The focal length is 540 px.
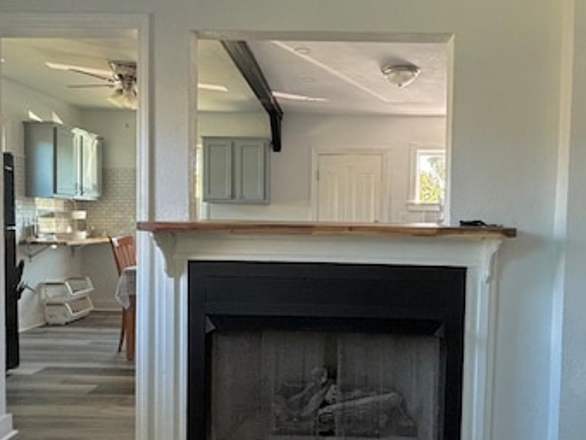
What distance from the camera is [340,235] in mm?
2382

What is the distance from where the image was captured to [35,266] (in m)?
6.11

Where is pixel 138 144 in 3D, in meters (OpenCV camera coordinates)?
(-0.70, -0.35, 2.56)

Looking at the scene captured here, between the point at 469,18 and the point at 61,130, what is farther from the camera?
the point at 61,130

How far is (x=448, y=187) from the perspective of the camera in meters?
2.43

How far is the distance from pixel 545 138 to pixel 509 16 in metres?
0.57

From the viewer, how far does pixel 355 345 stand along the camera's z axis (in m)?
2.52

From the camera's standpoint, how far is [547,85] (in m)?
2.36

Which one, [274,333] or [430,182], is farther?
[430,182]

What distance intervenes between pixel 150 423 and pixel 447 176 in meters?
1.80

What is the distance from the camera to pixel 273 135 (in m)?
6.87

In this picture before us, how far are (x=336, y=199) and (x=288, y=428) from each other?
459cm

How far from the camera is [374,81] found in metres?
5.16

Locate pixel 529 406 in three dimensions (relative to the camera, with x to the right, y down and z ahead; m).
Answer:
(1.09, 0.86, 2.37)

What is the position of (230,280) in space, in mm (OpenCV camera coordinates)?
(-278, 278, 2492)

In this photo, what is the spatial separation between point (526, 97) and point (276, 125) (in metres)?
4.62

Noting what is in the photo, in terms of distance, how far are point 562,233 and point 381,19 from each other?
4.11 feet

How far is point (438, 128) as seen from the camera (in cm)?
683

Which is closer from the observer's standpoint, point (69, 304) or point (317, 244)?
point (317, 244)

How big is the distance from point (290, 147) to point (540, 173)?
484 centimetres

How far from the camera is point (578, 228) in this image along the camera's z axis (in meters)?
2.26
